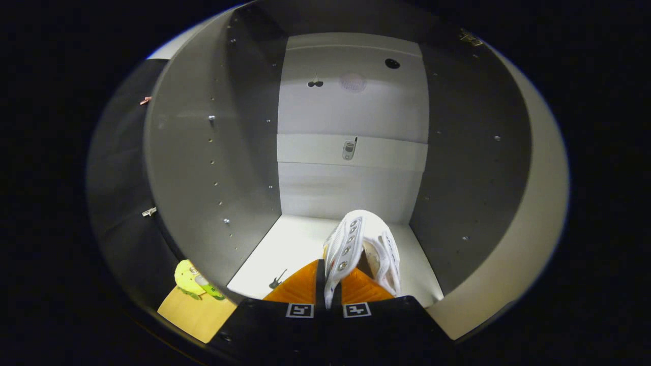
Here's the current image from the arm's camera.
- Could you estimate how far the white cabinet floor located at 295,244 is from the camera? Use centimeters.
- 30.1 cm
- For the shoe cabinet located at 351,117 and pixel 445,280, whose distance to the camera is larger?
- the shoe cabinet located at 351,117
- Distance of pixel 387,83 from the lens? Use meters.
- 0.276 m
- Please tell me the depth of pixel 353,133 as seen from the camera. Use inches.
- 13.1 in
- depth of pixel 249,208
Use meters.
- 0.265 m
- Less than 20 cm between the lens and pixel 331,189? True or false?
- false
